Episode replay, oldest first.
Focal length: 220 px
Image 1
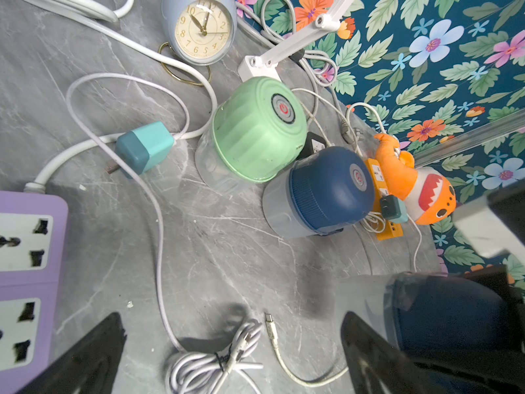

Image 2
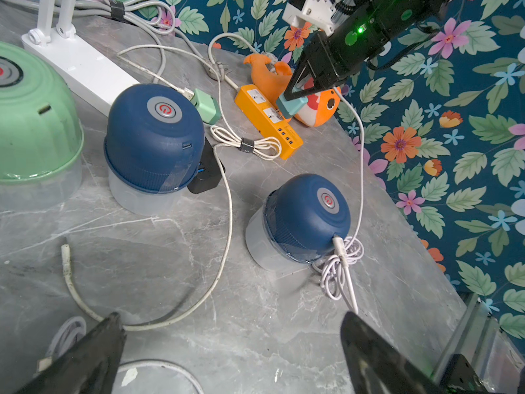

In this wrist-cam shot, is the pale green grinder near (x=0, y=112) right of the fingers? no
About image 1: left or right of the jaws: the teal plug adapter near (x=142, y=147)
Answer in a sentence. In the photo, the teal plug adapter near (x=142, y=147) is found to the left of the gripper.
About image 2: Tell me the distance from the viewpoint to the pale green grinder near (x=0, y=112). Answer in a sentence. The range from the camera to the pale green grinder near (x=0, y=112) is 134 mm.
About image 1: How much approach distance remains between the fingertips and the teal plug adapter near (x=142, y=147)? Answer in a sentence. The approach depth from the fingertips to the teal plug adapter near (x=142, y=147) is about 127 mm.
